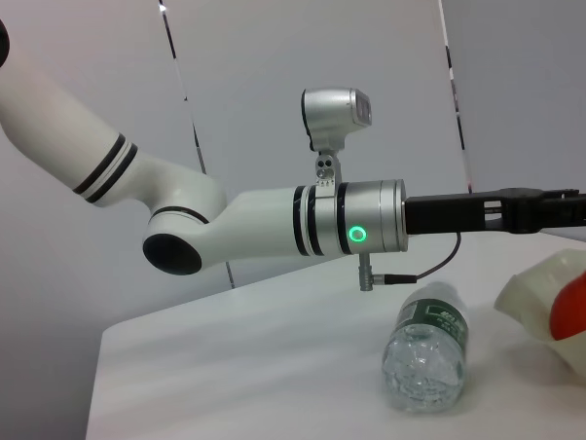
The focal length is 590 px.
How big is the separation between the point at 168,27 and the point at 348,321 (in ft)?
1.57

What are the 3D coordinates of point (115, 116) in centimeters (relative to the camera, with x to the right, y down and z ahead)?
(-24.6, -14.4, 82.2)

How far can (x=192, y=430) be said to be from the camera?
48.3cm

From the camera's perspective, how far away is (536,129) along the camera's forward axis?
76.6cm

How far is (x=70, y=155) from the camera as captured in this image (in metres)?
0.48

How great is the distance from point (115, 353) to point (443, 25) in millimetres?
660

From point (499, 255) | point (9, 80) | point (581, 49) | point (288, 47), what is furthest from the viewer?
point (288, 47)

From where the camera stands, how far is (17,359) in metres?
0.83

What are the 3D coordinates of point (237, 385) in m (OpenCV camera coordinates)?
(-0.052, 0.153, 0.546)

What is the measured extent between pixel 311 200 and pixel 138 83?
46.2 cm

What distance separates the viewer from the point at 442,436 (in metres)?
0.40

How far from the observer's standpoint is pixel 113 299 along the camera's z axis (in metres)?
0.86

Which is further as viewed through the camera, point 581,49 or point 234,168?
point 234,168

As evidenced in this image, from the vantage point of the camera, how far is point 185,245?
491 millimetres

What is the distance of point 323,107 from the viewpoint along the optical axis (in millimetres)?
437

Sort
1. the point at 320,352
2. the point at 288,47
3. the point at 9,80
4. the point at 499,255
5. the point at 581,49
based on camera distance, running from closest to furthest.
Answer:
1. the point at 9,80
2. the point at 320,352
3. the point at 581,49
4. the point at 499,255
5. the point at 288,47

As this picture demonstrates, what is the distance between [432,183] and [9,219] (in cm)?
62.3

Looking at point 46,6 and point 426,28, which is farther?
point 426,28

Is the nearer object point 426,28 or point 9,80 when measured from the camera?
point 9,80

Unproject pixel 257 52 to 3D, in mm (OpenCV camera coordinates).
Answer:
(-51, -242, 852)

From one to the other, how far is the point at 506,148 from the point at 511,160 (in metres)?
0.02

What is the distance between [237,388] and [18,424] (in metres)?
0.48

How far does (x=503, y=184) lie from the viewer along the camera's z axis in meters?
0.86
